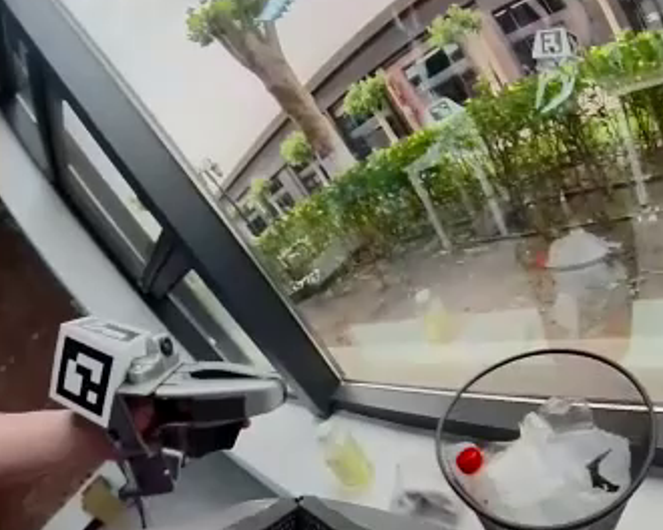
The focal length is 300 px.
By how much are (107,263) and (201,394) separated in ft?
3.83

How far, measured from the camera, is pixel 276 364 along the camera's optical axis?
0.66 meters

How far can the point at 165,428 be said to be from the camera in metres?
0.21

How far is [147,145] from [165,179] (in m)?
0.09

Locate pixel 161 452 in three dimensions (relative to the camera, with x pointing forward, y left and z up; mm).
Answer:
(207, 151, -162)

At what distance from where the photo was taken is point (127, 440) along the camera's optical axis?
0.612 feet

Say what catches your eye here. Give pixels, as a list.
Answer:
- bin [559,450]

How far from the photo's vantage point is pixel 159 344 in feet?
0.84

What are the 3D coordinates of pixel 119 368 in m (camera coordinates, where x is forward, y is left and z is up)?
(0.199, 0.172, -0.076)

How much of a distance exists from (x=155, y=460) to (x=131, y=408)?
6.3 cm

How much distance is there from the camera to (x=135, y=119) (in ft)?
1.88

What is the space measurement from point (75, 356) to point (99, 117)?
22.43 inches

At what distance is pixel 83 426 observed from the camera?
0.22 metres

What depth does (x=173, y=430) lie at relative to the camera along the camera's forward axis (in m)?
0.21

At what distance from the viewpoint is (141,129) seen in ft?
1.89
